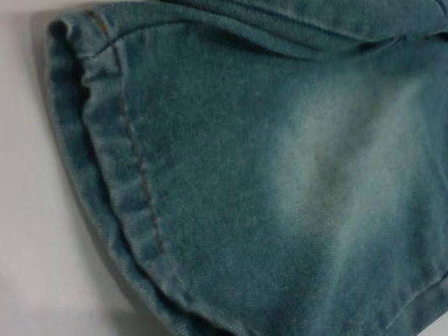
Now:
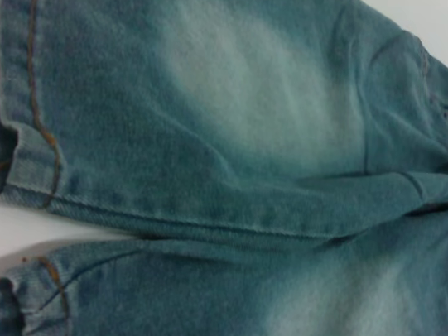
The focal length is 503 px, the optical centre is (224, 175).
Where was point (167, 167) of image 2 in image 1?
out of view
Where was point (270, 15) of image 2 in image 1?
out of view
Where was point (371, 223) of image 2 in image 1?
[397, 28]
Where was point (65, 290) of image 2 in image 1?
[115, 45]
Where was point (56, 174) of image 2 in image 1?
out of view
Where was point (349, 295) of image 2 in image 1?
[369, 104]
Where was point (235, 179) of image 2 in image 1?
out of view
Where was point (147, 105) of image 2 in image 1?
out of view
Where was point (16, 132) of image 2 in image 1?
out of view
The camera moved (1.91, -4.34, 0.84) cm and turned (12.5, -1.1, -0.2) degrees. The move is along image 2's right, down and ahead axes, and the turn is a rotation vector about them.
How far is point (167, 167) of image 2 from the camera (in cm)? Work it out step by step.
Same point in image 1: out of view, so can't triangulate
Depth by eye: about 20.6 cm
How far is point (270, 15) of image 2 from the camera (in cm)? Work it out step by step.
Same point in image 1: out of view, so can't triangulate
Depth by eye: about 31.7 cm
